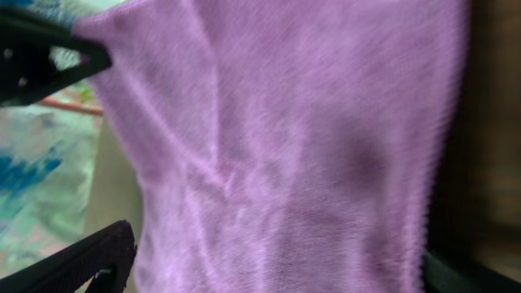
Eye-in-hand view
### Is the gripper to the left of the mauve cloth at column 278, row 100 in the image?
Yes

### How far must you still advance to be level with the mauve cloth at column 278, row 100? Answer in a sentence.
Along the gripper's pointing direction, the mauve cloth at column 278, row 100 lies ahead of the fingertips by 3.3 in.

